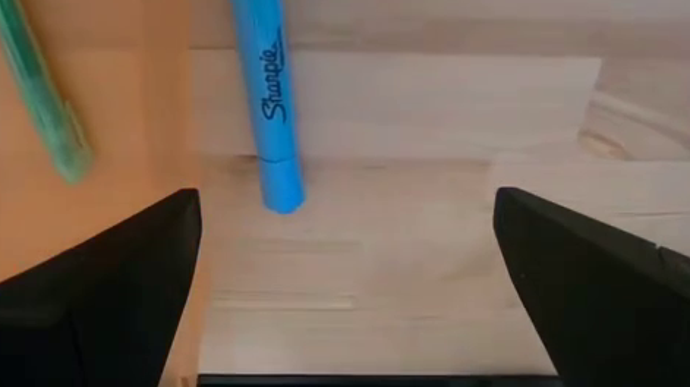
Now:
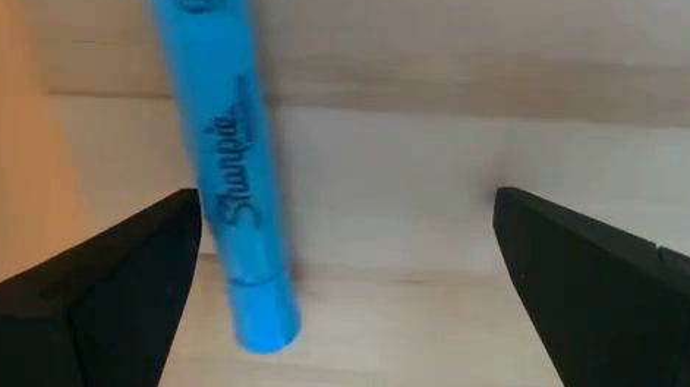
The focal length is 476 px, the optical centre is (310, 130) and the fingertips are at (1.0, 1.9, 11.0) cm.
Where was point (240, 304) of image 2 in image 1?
[267, 175]
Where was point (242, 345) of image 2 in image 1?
[267, 205]
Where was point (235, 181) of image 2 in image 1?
[273, 89]
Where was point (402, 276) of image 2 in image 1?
[377, 163]
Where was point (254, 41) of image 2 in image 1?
[284, 12]
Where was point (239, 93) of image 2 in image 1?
[278, 37]
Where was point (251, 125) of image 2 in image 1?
[283, 57]
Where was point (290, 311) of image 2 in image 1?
[299, 185]
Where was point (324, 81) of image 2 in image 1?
[325, 34]
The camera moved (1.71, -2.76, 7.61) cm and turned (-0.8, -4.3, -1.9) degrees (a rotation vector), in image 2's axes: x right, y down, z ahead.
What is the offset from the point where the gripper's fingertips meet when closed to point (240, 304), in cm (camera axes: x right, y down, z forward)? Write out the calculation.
Match in image 1: (267, 175)
Lens distortion: small
Corrected for the turn = (267, 175) rotated by (0.8, 4.3, 1.9) degrees = (302, 167)
Parallax in y = 167 - 304 = -137 px
Pixels from centre = 167 - 130 = 37 px
Depth = (focal length × move down - pixels from centre × move ahead) / parallax = (476 × (-2.76) - 37 × 7.61) / (-137) = (-1313.76 - 281.57) / (-137) = -1595.33 / (-137) = 11.6 cm
Right of the camera = (x - centre x) × depth / focal length = (240 - 310) × 11.6 / 476 = -1.7 cm
Down from the camera = (y - centre y) × depth / focal length = (304 - 130) × 11.6 / 476 = 4.2 cm
Offset = (right, down, depth) - fingertips = (-1.7, 4.2, 11.6) - (1.0, 1.9, 11.0) = (-2.7, 2.3, 0.6) cm
Between the fingers? no
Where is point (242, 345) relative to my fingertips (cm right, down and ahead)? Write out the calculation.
Match in image 1: (267, 205)
Lens distortion: small
Corrected for the turn = (267, 205) rotated by (0.8, 4.3, 1.9) degrees = (301, 197)
Parallax in y = 197 - 345 = -148 px
Pixels from centre = 197 - 130 = 67 px
Depth = (focal length × move down - pixels from centre × move ahead) / parallax = (476 × (-2.76) - 67 × 7.61) / (-148) = (-1313.76 - 509.87) / (-148) = -1823.63 / (-148) = 12.3 cm
Right of the camera = (x - centre x) × depth / focal length = (242 - 310) × 12.3 / 476 = -1.8 cm
Down from the camera = (y - centre y) × depth / focal length = (345 - 130) × 12.3 / 476 = 5.6 cm
Offset = (right, down, depth) - fingertips = (-1.8, 5.6, 12.3) - (1.0, 1.9, 11.0) = (-2.8, 3.7, 1.3) cm
Between the fingers? no
